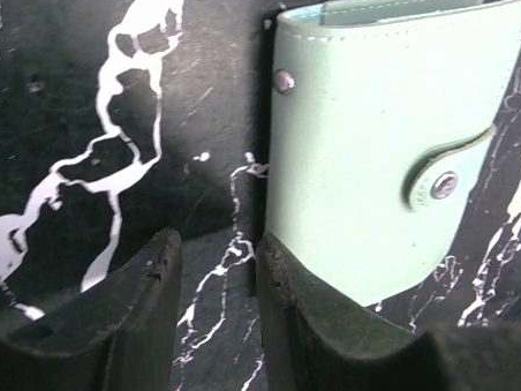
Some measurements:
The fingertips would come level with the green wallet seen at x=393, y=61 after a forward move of 2 centimeters.
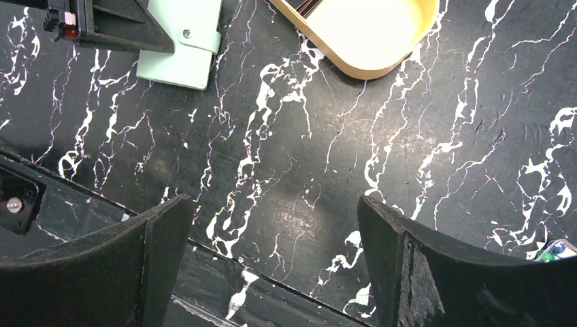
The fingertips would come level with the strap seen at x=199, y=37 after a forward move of 22 centimeters.
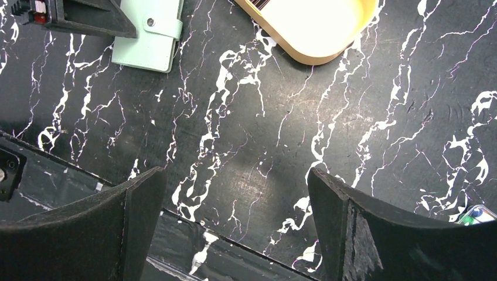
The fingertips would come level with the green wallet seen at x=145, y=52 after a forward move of 20 centimeters.
